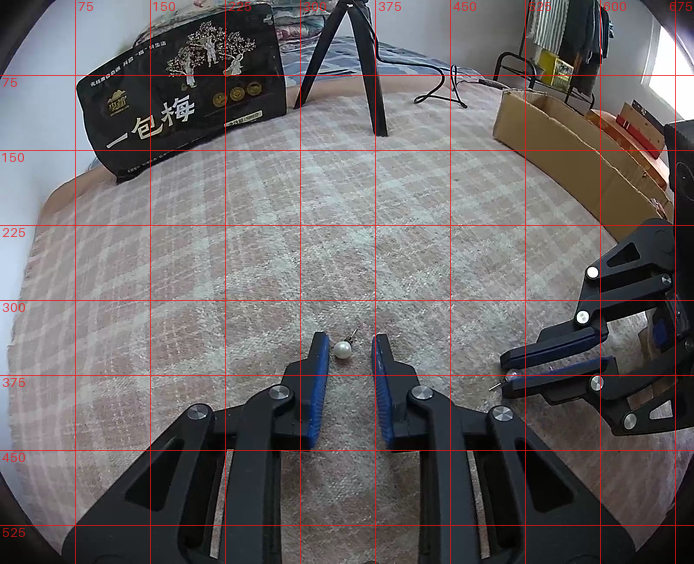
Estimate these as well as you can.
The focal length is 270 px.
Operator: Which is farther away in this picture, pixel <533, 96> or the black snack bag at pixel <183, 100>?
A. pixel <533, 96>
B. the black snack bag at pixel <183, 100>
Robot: A
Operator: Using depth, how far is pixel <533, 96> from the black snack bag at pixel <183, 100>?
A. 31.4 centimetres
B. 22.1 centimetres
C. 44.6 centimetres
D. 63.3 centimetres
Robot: C
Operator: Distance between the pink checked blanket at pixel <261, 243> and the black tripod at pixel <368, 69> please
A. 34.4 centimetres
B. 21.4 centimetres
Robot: B
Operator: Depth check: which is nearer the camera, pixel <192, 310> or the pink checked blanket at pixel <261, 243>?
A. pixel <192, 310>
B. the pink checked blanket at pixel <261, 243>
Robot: A
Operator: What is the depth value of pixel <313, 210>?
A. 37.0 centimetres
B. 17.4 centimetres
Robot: B
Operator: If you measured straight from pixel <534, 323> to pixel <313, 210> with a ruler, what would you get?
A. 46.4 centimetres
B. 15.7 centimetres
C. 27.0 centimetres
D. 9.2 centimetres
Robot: B
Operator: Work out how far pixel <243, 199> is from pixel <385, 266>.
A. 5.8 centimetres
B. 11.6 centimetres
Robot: B
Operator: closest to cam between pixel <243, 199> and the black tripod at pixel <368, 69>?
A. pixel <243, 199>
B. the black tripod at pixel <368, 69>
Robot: A
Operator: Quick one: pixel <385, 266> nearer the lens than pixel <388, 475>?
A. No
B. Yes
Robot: A
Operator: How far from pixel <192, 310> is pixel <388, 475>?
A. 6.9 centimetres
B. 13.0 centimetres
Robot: B
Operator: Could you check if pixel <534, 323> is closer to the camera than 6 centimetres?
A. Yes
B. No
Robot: B
